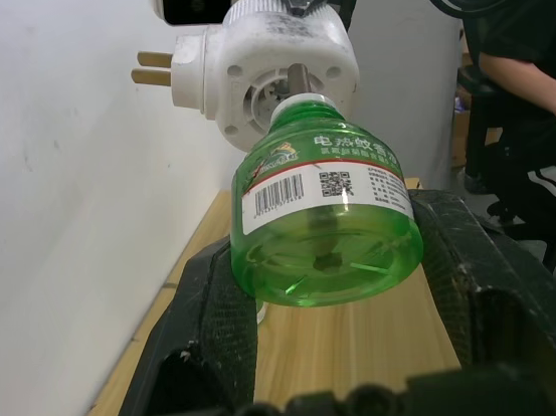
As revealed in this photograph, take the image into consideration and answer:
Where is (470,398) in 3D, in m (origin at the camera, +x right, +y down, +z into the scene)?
(0.027, 0.027, 0.055)

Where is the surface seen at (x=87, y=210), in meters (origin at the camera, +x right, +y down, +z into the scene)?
(-0.165, 0.002, 0.352)

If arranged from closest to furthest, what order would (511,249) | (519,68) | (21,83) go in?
1. (511,249)
2. (21,83)
3. (519,68)

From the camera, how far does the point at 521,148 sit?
86.5 cm

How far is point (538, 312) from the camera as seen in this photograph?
0.064m

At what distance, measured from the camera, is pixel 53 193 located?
0.315 m

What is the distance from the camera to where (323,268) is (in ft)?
0.274

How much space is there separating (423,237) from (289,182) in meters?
0.029

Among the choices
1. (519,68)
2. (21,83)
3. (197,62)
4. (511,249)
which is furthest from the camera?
(519,68)

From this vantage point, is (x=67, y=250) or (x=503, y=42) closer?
(x=67, y=250)

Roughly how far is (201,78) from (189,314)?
10.3cm

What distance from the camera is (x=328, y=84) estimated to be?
13.8 centimetres

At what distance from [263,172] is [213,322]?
0.102ft

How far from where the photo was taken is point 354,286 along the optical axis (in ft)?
0.302

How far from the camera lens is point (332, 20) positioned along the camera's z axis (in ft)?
0.482

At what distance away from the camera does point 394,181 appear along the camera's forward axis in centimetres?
8.2

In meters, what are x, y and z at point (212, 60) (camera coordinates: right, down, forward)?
(-0.023, -0.052, 0.142)

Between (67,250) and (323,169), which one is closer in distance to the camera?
(323,169)

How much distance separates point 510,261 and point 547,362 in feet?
0.056

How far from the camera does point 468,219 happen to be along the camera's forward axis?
0.076 metres

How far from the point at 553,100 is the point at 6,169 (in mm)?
928

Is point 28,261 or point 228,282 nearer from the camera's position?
point 228,282
